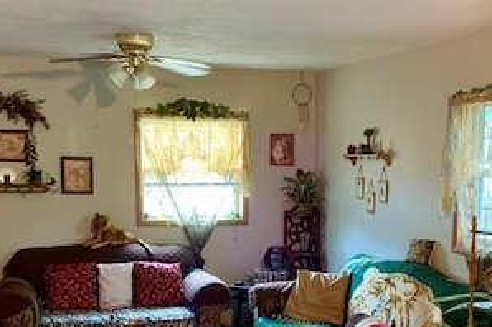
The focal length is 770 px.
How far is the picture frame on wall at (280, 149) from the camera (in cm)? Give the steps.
Opposite edges: (282, 132), (282, 166)
Actual size: about 31.3 cm
Size in the image = 166 - 132 = 34 px
Depth = focal length * actual size / size in the image = 770 * 31.3 / 34 = 708.9 cm
